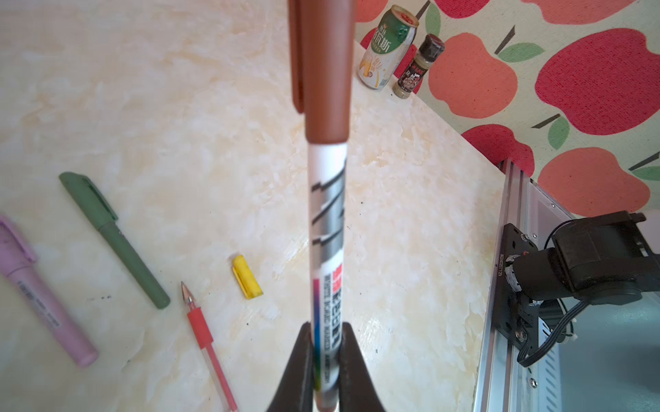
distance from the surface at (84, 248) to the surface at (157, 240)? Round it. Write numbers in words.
five centimetres
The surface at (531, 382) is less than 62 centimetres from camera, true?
yes
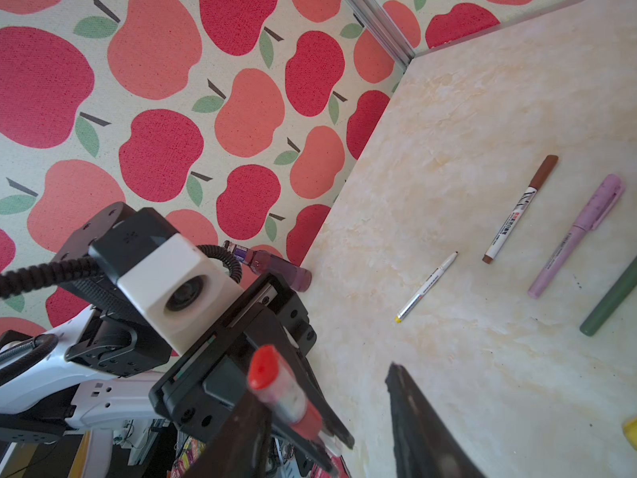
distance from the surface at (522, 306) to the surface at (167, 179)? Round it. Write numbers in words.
sixty-six centimetres
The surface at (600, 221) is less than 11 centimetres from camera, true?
no
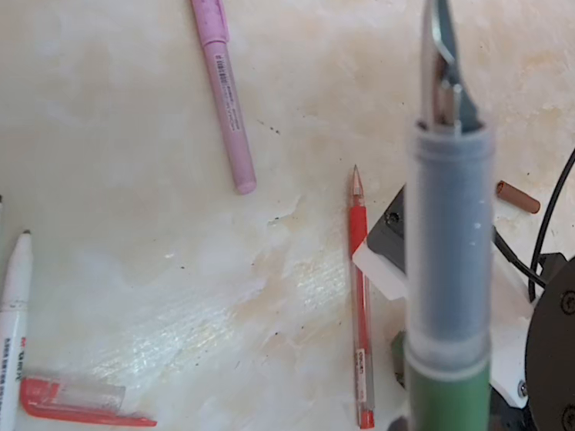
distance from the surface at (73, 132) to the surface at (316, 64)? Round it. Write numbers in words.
fourteen centimetres
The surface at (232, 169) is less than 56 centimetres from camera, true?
yes
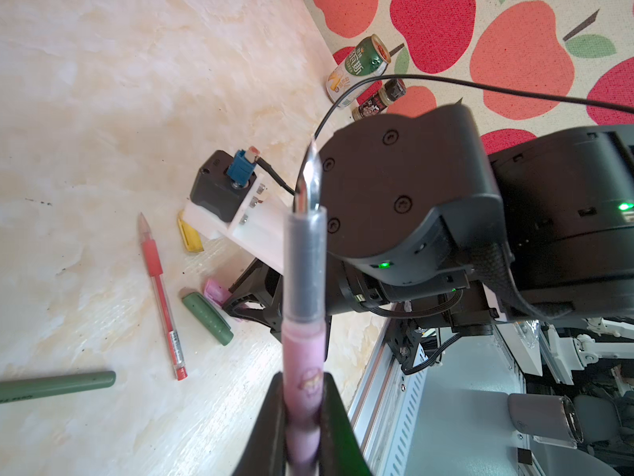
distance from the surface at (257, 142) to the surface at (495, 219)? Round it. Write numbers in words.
thirty-two centimetres
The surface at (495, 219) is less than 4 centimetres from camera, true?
no
